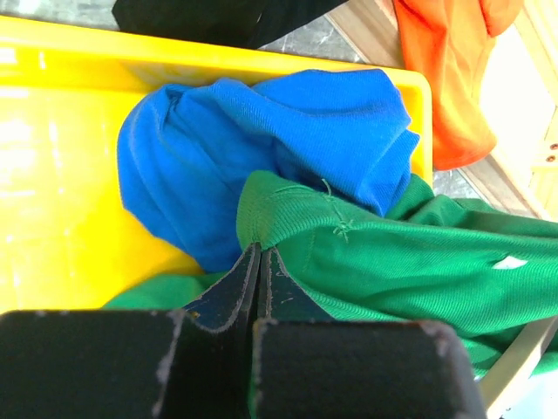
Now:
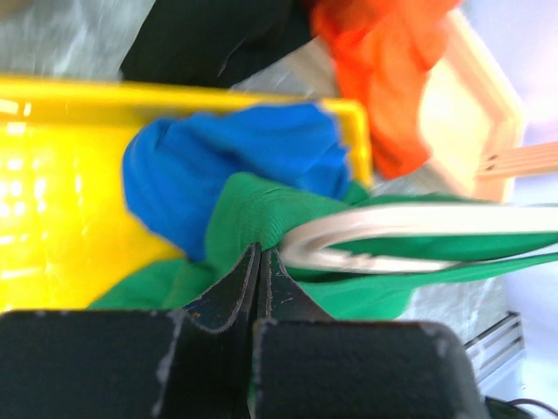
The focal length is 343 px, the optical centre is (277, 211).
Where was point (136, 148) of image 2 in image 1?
[137, 123]
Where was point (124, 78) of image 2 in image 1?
[119, 28]
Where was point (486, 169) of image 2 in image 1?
[546, 160]
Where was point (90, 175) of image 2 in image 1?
[74, 158]
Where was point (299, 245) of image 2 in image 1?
hidden
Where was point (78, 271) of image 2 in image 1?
[59, 286]
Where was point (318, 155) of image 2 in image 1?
[382, 146]
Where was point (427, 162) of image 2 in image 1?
[489, 153]
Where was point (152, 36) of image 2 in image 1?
out of view
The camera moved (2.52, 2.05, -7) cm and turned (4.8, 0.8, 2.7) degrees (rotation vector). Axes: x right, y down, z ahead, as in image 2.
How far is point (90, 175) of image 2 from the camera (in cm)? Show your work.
Same point in image 1: (74, 158)
Lens distortion: small
Without the rotation = (74, 158) rotated by (-4.8, -0.8, -2.7) degrees = (68, 196)
Shift in x = 68 - 90 = -22 px
Pixels from centre = 68 - 277 = -209 px
Depth = (focal length × move right - pixels from centre × move ahead) / shift = (343 × 2.52 - (-209) × (-7)) / (-22) = (864.36 - 1463) / (-22) = -598.64 / (-22) = 27.2 cm
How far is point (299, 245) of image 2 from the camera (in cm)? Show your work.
Same point in image 1: hidden, so can't triangulate
Depth ≈ 14.6 cm
